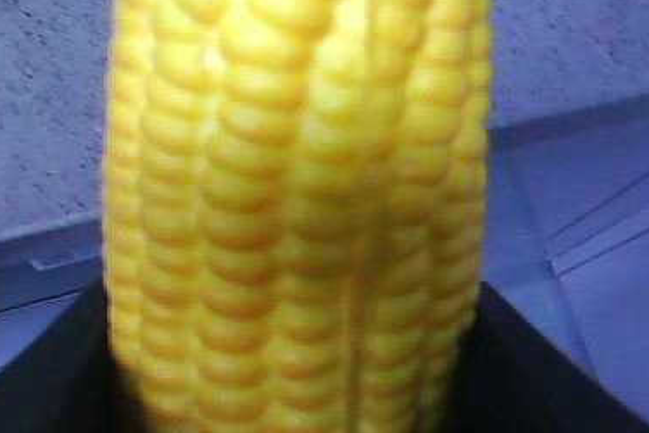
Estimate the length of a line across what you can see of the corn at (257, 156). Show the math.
True size: about 4.2 cm
Edge pixels: (106, 154), (484, 160)
Size in the image = sqrt((484 - 106)^2 + (160 - 154)^2) = 378 px
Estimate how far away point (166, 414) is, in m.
0.092
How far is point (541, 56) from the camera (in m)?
0.342
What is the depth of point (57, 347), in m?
0.092
